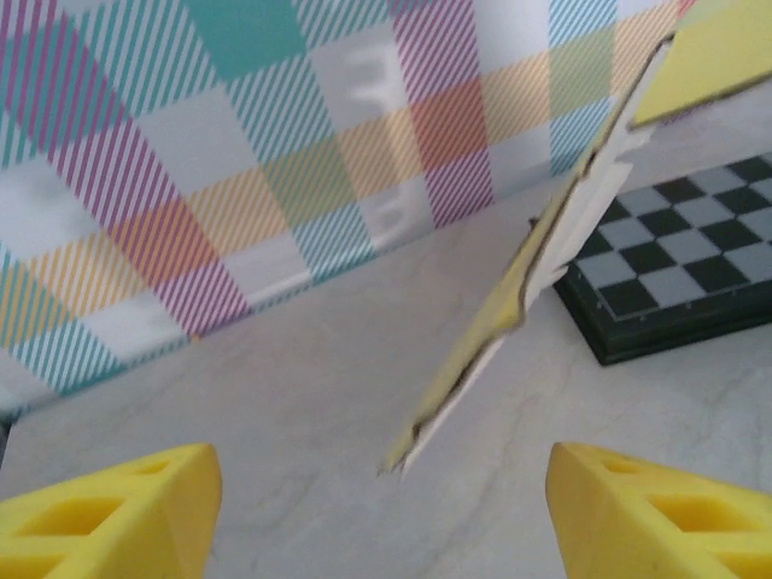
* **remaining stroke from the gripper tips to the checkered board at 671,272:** 325 millimetres
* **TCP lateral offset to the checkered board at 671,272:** 267 millimetres right
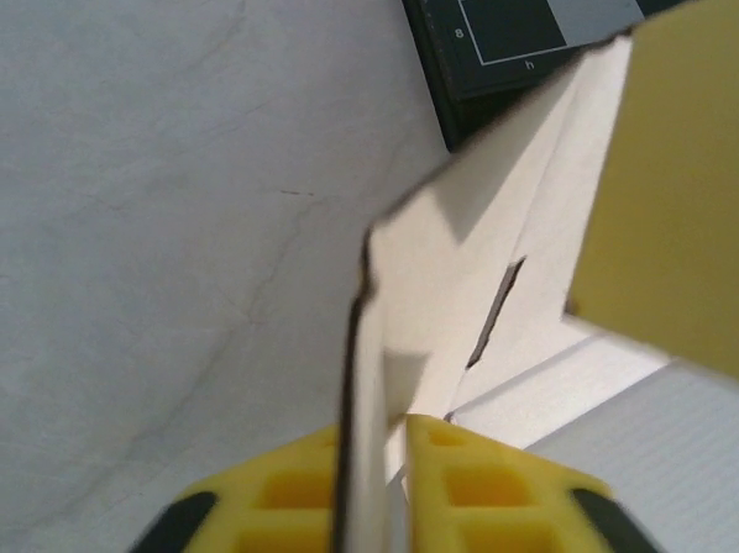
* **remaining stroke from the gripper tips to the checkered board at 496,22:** 184 millimetres
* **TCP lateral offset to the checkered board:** 50 millimetres right
